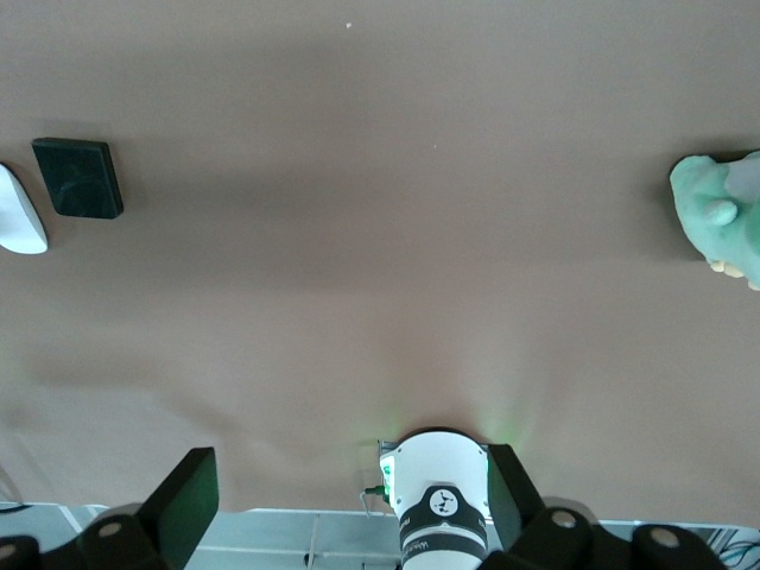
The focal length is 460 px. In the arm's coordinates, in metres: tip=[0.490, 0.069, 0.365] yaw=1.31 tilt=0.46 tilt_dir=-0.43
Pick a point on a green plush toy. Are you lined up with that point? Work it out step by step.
Green plush toy: at (716, 195)
Spot straight below the gripper: (397, 154)
Offset right in the image ~ 0.286 m
Offset up in the image ~ -0.011 m
Image right, in the arm's axes = (cos(yaw), sin(yaw)) = (cos(1.31), sin(1.31)) = (0.258, 0.966)
Image up, in the arm's axes = (-sin(yaw), cos(yaw)) = (-0.966, 0.258)
Move = offset right * image right + offset up * image up = 0.286 * (0.258, 0.966) + (-0.011) * (-0.966, 0.258) = (0.084, 0.273) m
Target = tip + move = (0.490, 0.069) + (0.084, 0.273) = (0.574, 0.342) m
Distance to move = sqrt(0.084**2 + 0.273**2) = 0.286 m
Lined up (within 0.02 m)? 0.286 >= 0.02, so no
